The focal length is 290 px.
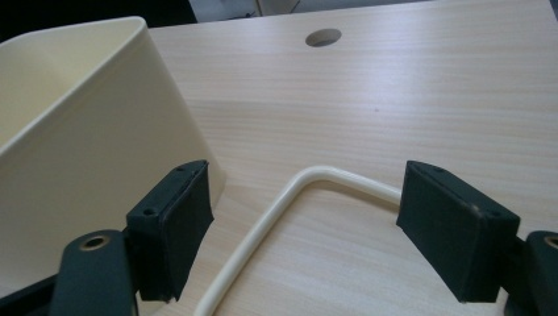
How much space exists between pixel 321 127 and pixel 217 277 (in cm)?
16.4

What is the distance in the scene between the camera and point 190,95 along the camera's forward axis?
380 mm

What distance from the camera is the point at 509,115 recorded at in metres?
0.235

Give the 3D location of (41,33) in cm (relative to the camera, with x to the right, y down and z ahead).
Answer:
(-18.0, -9.5, 21.5)

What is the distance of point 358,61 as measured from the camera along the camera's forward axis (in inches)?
13.25

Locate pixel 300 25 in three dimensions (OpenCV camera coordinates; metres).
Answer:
(0.035, -0.204, 0.435)

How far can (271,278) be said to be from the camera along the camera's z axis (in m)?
0.197

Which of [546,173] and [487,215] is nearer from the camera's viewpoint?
[487,215]

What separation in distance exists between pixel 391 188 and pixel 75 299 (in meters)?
0.200

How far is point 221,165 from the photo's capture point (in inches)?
11.00

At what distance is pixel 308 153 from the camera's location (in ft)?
0.860

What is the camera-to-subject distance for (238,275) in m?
0.204

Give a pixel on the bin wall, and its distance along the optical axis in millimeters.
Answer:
(86, 163), 140 millimeters

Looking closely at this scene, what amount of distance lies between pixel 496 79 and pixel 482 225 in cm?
26.8

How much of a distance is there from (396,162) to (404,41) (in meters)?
0.187

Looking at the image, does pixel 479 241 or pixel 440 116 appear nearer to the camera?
pixel 479 241

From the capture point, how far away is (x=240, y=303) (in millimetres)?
191

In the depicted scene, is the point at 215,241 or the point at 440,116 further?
the point at 440,116
